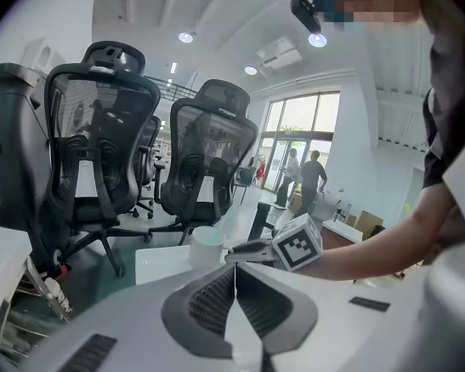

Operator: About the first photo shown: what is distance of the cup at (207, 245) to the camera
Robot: 0.26 metres
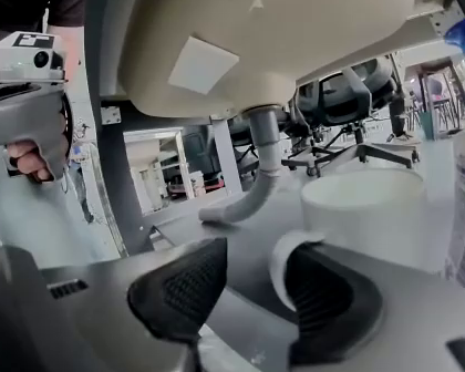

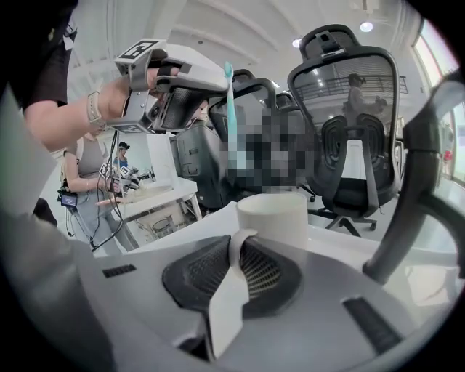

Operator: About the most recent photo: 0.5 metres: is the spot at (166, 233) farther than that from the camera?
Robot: yes
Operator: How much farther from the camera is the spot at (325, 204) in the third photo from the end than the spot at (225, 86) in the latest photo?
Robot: 2.91 metres
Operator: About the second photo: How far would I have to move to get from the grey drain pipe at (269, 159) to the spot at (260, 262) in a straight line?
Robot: 0.13 metres
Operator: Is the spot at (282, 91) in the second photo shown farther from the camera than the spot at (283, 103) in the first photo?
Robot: no
